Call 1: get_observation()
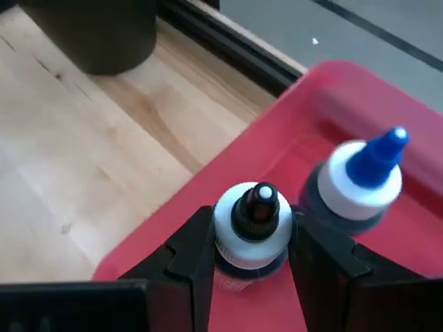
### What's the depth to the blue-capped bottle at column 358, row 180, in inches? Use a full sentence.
From where the picture was taken, the blue-capped bottle at column 358, row 180 is about 4.2 in away.

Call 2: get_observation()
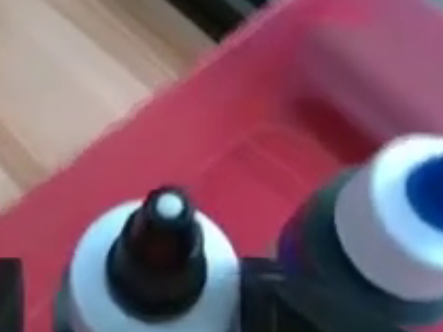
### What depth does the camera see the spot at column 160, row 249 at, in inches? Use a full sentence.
From the viewpoint of this photo, the spot at column 160, row 249 is 3.9 in away.

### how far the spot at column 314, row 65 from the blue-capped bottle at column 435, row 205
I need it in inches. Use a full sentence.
Measured in 3D, the distance from the spot at column 314, row 65 to the blue-capped bottle at column 435, row 205 is 4.6 in.

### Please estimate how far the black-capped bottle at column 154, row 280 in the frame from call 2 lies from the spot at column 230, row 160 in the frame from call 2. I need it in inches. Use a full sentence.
The distance of the black-capped bottle at column 154, row 280 in the frame from call 2 from the spot at column 230, row 160 in the frame from call 2 is about 5.5 in.

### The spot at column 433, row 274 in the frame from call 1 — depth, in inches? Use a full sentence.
The spot at column 433, row 274 in the frame from call 1 lies at roughly 7.1 in from the camera.

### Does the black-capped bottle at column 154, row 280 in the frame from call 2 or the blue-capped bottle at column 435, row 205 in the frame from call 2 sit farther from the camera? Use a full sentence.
Seen from the camera, of the black-capped bottle at column 154, row 280 in the frame from call 2 and the blue-capped bottle at column 435, row 205 in the frame from call 2 the further one is the blue-capped bottle.

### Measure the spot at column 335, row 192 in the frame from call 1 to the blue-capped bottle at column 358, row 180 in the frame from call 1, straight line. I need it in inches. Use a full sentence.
Measured point to point, the spot at column 335, row 192 in the frame from call 1 and the blue-capped bottle at column 358, row 180 in the frame from call 1 are 0.4 in apart.

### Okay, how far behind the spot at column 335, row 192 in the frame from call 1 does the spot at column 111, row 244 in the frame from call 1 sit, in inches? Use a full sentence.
Seen from the camera, the spot at column 111, row 244 in the frame from call 1 lies further off than the spot at column 335, row 192 in the frame from call 1 by about 3.4 in.

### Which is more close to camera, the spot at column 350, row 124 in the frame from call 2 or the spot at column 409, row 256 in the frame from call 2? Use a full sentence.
Comparing the spot at column 350, row 124 in the frame from call 2 and the spot at column 409, row 256 in the frame from call 2, the smaller distance from the camera belongs to the spot at column 409, row 256 in the frame from call 2.

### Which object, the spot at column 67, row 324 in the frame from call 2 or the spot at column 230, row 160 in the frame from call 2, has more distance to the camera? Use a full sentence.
Between the spot at column 67, row 324 in the frame from call 2 and the spot at column 230, row 160 in the frame from call 2, the object deeper in the scene is the spot at column 230, row 160 in the frame from call 2.

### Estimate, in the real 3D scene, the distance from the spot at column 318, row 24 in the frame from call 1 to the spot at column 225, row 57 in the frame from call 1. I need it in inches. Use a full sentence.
From the spot at column 318, row 24 in the frame from call 1 to the spot at column 225, row 57 in the frame from call 1 it is 58.5 in.

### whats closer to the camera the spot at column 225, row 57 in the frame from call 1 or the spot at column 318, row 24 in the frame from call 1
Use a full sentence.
Of the spot at column 318, row 24 in the frame from call 1 and the spot at column 225, row 57 in the frame from call 1, the one nearer the lens is the spot at column 225, row 57 in the frame from call 1.

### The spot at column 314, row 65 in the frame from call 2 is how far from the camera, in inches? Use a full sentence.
The picture puts the spot at column 314, row 65 in the frame from call 2 at a depth of 9.2 in.

